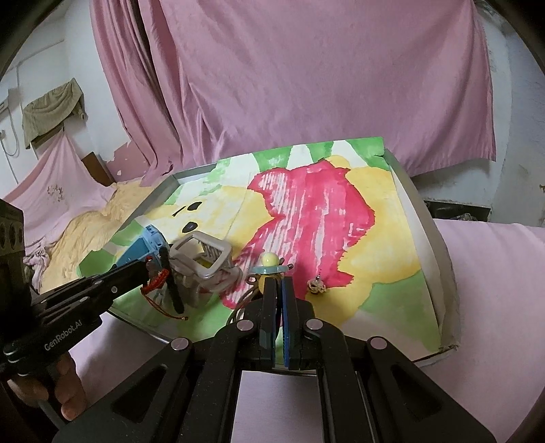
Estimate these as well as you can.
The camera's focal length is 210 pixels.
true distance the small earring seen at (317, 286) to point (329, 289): 10 millimetres
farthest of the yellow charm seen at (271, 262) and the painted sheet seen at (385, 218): The painted sheet
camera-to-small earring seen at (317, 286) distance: 142 millimetres
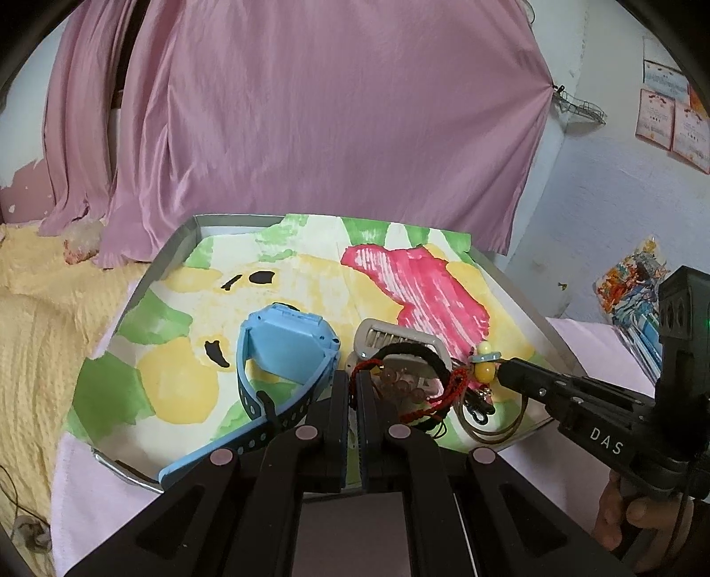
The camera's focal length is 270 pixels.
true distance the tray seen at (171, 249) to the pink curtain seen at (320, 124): 716 millimetres
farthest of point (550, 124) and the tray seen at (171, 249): Point (550, 124)
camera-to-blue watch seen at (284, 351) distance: 144 millimetres
